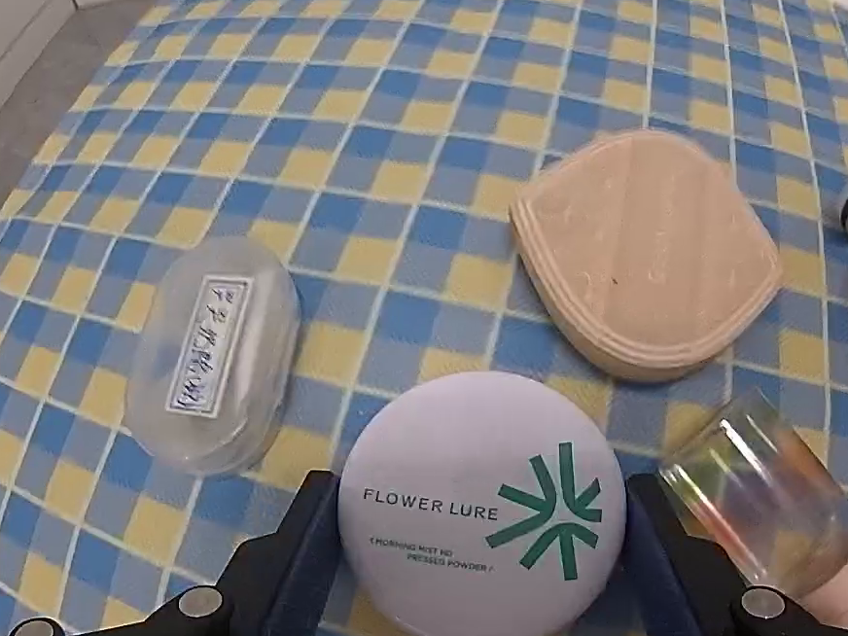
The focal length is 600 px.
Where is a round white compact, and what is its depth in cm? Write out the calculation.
Location: (483, 501)
Endpoints: (355, 574), (609, 447)
Apparent span = √((609 - 355)² + (574 - 447)²) = 284 px
Real span ≈ 5.5 cm
Distance from the camera = focal length × real span / apparent span = 600 × 5.5 / 284 = 11.6 cm
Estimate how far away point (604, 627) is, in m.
0.113
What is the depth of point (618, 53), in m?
0.188
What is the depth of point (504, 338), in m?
0.141
